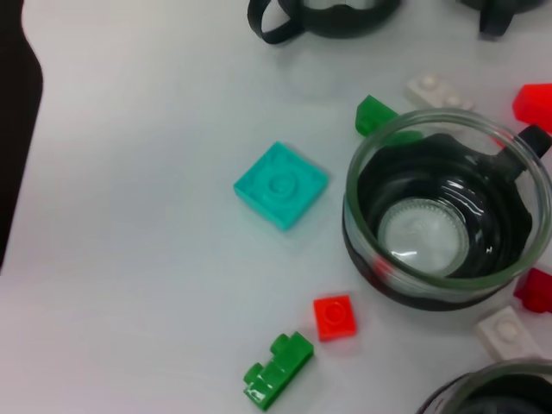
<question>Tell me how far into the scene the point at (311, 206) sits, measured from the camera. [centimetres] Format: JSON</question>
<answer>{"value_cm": 24.5}</answer>
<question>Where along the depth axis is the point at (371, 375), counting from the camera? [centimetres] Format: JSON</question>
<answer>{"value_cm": 21.2}</answer>
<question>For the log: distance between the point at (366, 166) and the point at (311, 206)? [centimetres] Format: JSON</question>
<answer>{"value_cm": 4.5}</answer>
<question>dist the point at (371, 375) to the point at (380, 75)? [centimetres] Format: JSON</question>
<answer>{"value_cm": 15.2}</answer>
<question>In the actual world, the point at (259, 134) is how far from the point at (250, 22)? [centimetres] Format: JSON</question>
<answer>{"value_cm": 5.7}</answer>
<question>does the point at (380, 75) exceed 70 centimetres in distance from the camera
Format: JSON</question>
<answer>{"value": false}</answer>
